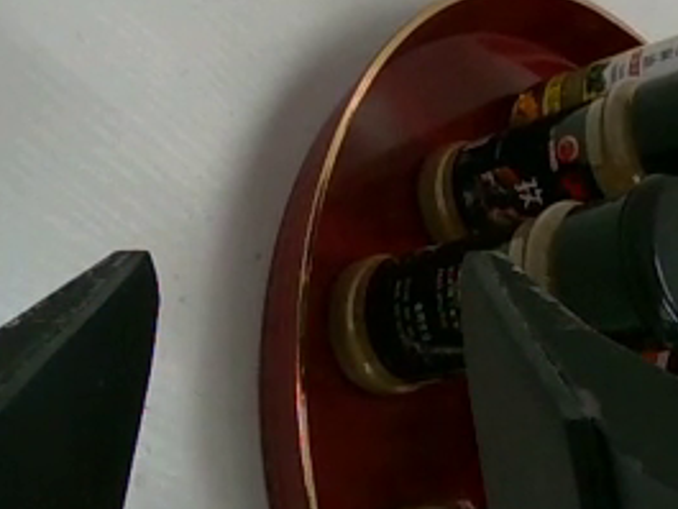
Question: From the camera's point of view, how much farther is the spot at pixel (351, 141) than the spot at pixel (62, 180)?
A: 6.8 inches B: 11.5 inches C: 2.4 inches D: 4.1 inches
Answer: C: 2.4 inches

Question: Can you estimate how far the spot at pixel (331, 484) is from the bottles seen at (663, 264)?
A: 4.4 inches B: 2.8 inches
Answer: A: 4.4 inches

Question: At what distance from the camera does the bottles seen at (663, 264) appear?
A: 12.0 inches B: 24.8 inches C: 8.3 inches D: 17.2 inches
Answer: C: 8.3 inches

